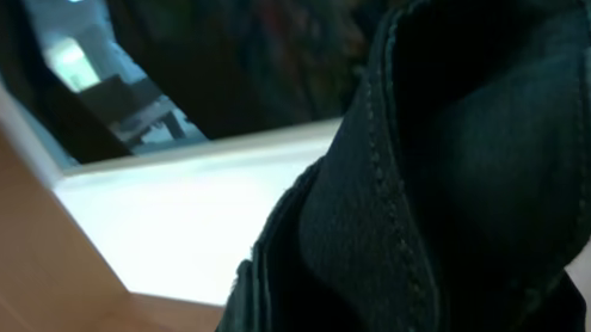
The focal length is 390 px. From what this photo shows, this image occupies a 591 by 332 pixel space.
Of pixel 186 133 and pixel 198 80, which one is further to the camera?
pixel 186 133

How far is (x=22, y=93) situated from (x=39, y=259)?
15.33 inches

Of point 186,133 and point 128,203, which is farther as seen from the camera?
point 128,203

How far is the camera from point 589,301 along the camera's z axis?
18.38 inches

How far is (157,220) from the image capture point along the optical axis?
2.690ft

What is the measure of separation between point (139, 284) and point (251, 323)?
1067mm

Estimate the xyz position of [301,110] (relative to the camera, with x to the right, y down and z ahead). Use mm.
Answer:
(9, -89, 618)

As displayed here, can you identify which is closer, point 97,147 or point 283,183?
point 283,183

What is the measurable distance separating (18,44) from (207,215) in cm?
54.4

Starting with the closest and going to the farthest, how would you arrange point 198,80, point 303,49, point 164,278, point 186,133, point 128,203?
1. point 303,49
2. point 198,80
3. point 186,133
4. point 128,203
5. point 164,278

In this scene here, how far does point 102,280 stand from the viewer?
3.304 feet

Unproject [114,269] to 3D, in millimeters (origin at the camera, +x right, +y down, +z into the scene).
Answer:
(-486, 276, 1028)

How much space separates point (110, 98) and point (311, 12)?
0.465m

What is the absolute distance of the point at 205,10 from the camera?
1.933 ft

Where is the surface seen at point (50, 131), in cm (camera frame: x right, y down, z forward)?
(-58.9, -8.2, 91.6)

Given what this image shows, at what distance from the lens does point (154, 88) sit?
0.712 meters

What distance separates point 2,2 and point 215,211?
0.594 metres

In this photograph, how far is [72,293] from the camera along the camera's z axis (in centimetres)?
94.3

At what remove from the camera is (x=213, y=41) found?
0.611 metres

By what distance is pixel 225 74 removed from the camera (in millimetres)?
636

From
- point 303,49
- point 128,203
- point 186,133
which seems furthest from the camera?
point 128,203

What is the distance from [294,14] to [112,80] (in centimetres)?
40.5

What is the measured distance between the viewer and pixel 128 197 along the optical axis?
2.720 feet
